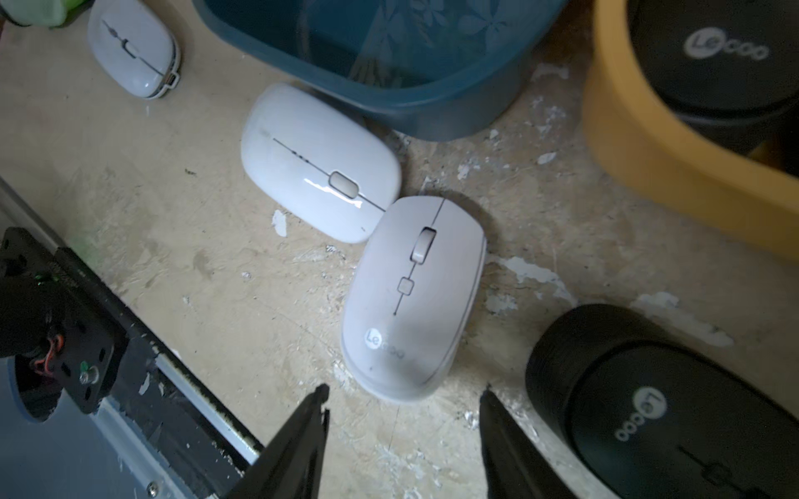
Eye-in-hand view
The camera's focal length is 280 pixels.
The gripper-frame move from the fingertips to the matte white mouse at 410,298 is 0.005 meters right, 0.013 meters up and 0.041 meters forward.
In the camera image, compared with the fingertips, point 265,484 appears lower.
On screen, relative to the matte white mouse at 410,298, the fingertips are lower.
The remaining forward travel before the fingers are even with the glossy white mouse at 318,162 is 0.084 meters.
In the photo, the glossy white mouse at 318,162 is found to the left of the gripper.
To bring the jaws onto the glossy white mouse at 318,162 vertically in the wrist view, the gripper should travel 0.061 meters up.
